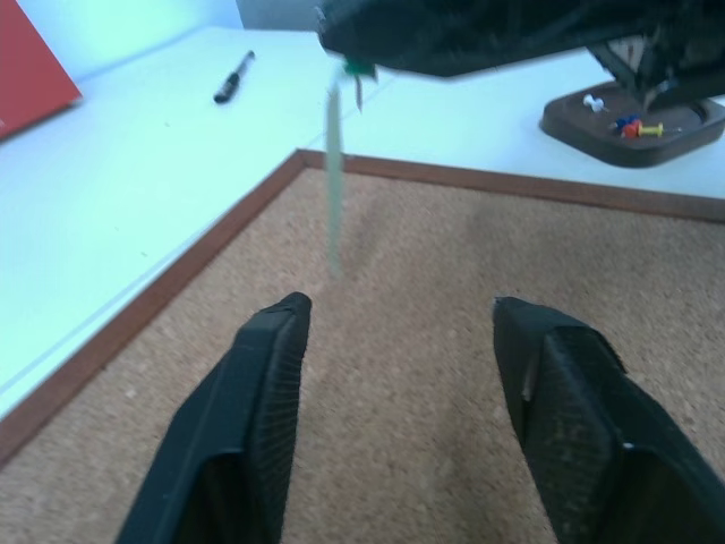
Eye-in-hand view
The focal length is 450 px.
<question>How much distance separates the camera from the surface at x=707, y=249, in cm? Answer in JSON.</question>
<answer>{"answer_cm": 19.3}</answer>
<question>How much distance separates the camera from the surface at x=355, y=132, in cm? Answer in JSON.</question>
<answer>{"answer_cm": 35.0}</answer>
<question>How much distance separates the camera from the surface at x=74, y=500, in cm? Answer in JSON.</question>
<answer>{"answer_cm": 14.5}</answer>
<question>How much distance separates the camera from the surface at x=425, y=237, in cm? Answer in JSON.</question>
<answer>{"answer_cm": 22.5}</answer>
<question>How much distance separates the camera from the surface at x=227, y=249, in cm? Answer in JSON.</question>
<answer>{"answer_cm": 23.8}</answer>
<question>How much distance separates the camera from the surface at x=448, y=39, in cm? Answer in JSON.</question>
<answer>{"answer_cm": 9.0}</answer>
